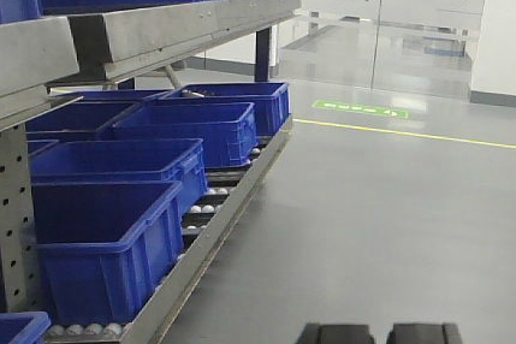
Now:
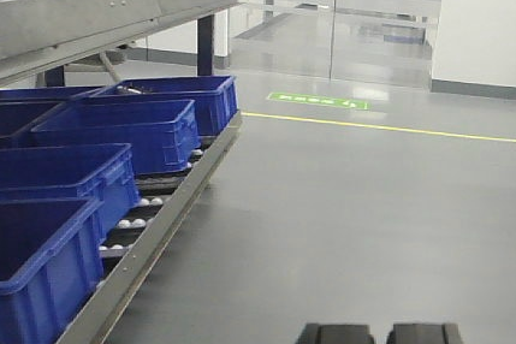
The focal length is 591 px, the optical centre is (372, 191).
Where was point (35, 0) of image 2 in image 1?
[149, 11]
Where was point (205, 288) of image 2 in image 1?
[259, 273]
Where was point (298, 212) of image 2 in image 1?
[343, 210]
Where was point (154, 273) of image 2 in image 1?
[217, 258]
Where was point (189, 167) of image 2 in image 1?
[249, 163]
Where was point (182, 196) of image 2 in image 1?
[244, 187]
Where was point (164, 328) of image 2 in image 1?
[224, 307]
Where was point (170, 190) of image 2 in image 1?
[233, 182]
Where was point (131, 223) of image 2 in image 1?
[202, 208]
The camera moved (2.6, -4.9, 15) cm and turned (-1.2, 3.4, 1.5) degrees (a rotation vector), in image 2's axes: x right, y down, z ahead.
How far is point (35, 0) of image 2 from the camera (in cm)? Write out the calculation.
Match in image 1: (149, 11)
Lens distortion: small
Without the rotation = (149, 11) rotated by (1.2, -3.4, -1.5) degrees = (101, -1)
Parallax in x = 101 - 35 = 66 px
Pixels from centre = 101 - 372 = -271 px
Depth = (focal length * move right - pixels from centre * move ahead) / parallax = (591 * 2.6 - (-271) * 15) / 66 = (1536.6 - (-4065)) / 66 = 5601.6 / 66 = 84.9 cm
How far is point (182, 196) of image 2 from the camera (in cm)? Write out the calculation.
Match in image 1: (244, 187)
Lens distortion: small
Without the rotation = (244, 187) rotated by (1.2, -3.4, -1.5) degrees = (206, 178)
Parallax in x = 206 - 182 = 24 px
Pixels from centre = 206 - 372 = -166 px
Depth = (focal length * move right - pixels from centre * move ahead) / parallax = (591 * 2.6 - (-166) * 15) / 24 = (1536.6 - (-2490)) / 24 = 4026.6 / 24 = 167.8 cm
